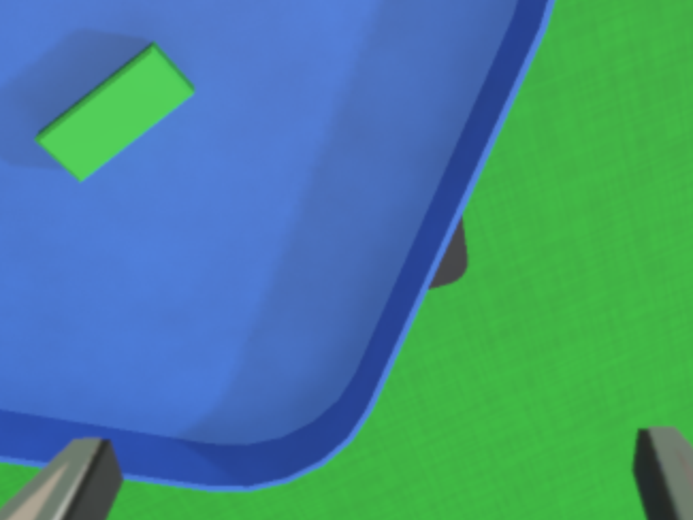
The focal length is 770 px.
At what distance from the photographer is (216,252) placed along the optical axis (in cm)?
33.5

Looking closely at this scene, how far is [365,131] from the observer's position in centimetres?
32.2

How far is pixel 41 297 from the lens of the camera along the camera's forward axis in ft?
1.088

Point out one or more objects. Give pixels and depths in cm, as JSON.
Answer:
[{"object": "block", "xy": [116, 111], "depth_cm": 28.9}]

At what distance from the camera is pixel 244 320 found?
1.154ft

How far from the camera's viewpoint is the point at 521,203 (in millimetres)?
354

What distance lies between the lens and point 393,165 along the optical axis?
1.083 feet

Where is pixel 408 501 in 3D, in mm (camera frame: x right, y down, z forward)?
(35, 133, 423)

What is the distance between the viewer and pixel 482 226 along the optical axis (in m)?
0.356

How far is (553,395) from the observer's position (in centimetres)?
40.8
